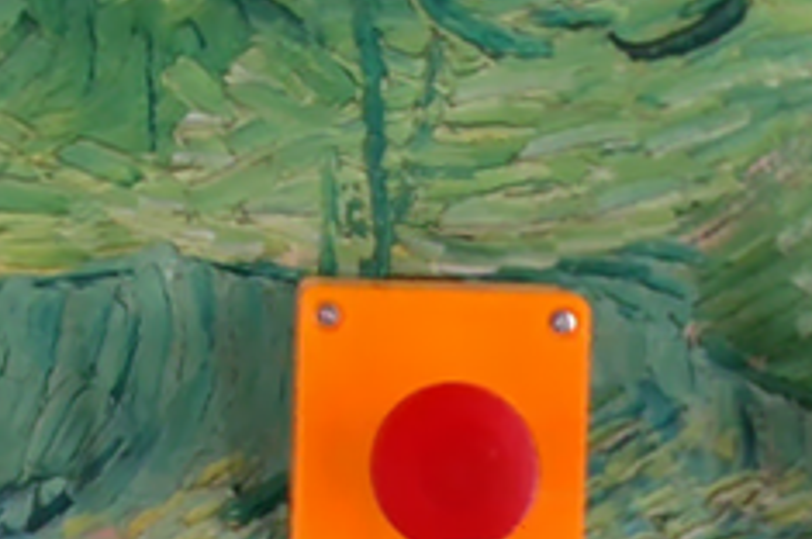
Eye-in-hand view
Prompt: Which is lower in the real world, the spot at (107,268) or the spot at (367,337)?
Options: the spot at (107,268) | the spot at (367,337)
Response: the spot at (107,268)

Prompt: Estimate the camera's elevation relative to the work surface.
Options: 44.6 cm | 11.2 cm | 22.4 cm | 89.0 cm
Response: 44.6 cm

